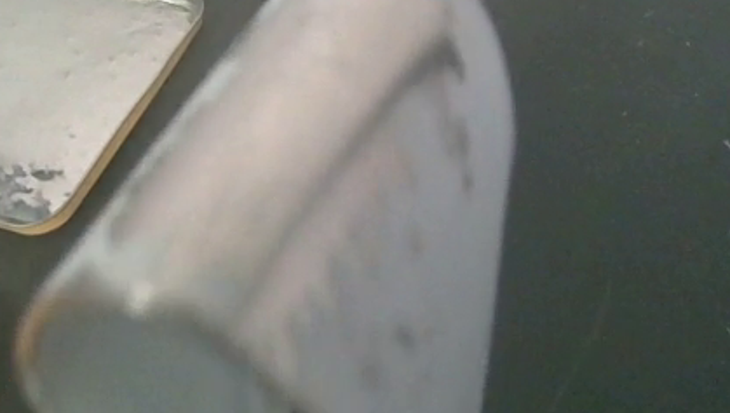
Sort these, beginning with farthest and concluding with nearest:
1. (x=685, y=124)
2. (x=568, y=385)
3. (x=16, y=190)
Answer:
(x=685, y=124) > (x=16, y=190) > (x=568, y=385)

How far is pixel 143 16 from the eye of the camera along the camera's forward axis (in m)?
0.440

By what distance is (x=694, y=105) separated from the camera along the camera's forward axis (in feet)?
1.364

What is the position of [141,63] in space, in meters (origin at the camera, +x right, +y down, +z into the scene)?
(-0.126, -0.081, 0.417)

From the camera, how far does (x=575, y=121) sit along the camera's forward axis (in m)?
0.407

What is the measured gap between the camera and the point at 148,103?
0.402 m

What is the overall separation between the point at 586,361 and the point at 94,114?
0.896 feet

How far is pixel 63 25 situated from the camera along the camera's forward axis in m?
0.434

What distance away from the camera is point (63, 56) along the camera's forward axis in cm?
41.9

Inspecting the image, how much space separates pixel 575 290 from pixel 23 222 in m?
0.262

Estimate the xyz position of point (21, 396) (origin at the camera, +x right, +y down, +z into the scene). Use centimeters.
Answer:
(-14.4, 7.9, 31.0)

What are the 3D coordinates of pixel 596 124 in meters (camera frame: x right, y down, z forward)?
(0.122, -0.044, 0.406)

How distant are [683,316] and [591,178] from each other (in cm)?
8.0

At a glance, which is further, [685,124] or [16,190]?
[685,124]

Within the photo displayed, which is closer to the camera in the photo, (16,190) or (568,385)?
(568,385)

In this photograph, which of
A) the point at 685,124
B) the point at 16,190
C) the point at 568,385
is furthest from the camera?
the point at 685,124

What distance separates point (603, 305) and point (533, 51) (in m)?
0.161

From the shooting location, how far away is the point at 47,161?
1.233 ft

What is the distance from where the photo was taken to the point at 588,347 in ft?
1.096

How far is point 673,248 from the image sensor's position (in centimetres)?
36.4

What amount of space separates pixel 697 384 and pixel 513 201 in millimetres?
113

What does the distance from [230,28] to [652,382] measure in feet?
0.952
